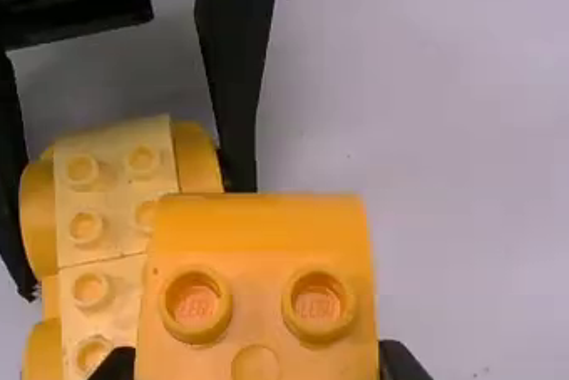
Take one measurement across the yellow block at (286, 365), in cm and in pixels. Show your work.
Real size ≈ 3.1 cm
Edge pixels: (136, 365), (377, 365)
Apparent size = 377 - 136 = 241 px
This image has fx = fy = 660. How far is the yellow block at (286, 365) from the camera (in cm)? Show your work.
Distance = focal length × real size / apparent size = 660 × 3.1 / 241 = 8.5 cm
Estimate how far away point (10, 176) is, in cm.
18.0
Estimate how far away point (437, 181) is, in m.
0.213
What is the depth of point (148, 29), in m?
0.247
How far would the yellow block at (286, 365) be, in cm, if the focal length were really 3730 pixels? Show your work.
Distance = focal length × real size / apparent size = 3730 × 3.1 / 241 = 48.0 cm
